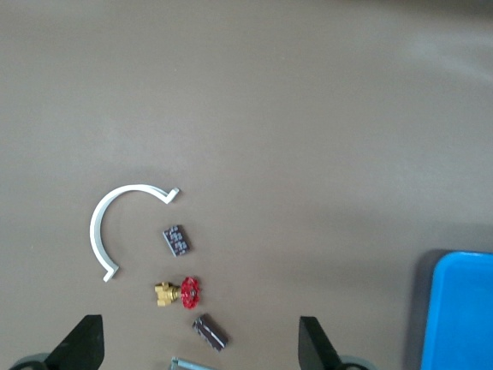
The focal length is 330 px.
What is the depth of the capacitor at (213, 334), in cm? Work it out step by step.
True span ≈ 6.7 cm
Endpoints: (197, 318), (225, 346)
Span in the image = √((225 − 197)² + (346 − 318)²) = 40 px
Distance = focal length × true span ÷ span in the image = 330 × 6.7 ÷ 40 = 55.3 cm
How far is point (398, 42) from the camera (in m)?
0.52
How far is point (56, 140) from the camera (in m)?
0.57
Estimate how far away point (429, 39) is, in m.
0.51
